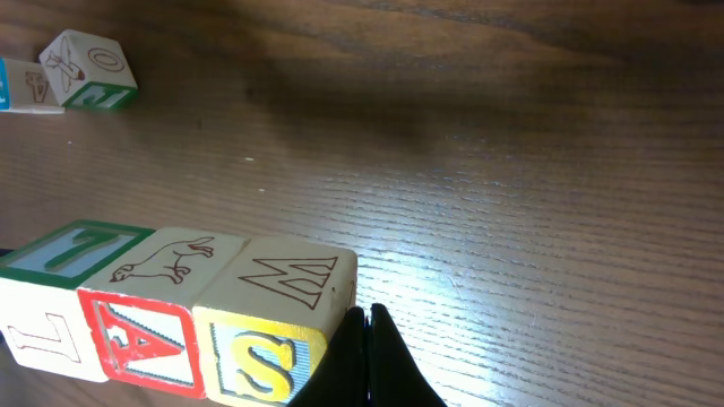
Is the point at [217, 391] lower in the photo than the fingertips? yes
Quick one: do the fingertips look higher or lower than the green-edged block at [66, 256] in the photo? lower
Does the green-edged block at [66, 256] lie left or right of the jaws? left
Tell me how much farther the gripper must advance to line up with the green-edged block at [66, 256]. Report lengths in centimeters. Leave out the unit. 1.1
